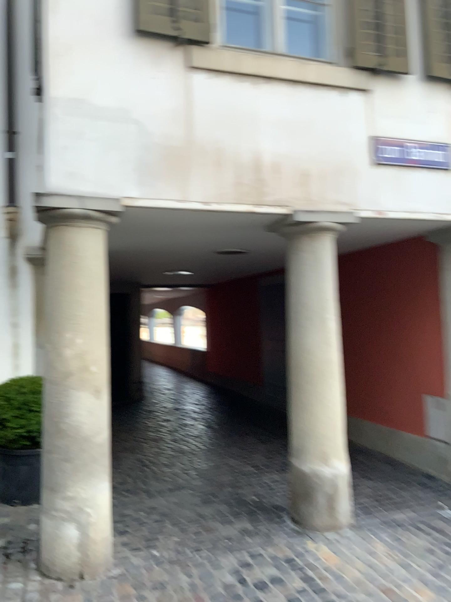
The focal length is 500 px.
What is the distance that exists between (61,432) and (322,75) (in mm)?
2980

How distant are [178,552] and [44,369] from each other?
144 centimetres

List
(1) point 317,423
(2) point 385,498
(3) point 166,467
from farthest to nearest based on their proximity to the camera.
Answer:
(3) point 166,467 → (2) point 385,498 → (1) point 317,423

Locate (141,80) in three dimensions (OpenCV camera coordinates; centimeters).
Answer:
(-53, -136, 318)

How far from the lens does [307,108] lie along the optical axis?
140 inches

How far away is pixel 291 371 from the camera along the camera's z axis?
3.63m

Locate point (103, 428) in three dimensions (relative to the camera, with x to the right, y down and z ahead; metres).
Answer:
(-0.71, 0.79, 2.95)

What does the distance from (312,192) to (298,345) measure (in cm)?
109

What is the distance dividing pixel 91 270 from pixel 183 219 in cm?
87

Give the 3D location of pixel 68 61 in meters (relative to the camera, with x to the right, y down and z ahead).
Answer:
(-0.95, -1.41, 3.03)

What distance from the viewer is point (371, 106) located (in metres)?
3.73

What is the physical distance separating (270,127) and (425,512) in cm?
309

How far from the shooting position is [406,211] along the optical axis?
12.3 ft

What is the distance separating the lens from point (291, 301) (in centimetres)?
371

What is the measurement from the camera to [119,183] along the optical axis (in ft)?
10.2

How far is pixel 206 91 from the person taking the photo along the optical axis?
3.32m

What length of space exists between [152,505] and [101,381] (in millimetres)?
1465

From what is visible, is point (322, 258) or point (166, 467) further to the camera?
point (166, 467)

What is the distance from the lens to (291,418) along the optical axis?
3.60m

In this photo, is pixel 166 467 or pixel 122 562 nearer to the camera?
pixel 122 562

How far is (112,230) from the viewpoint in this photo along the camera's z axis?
13.2 ft

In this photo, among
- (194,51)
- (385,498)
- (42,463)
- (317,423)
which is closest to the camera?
(42,463)
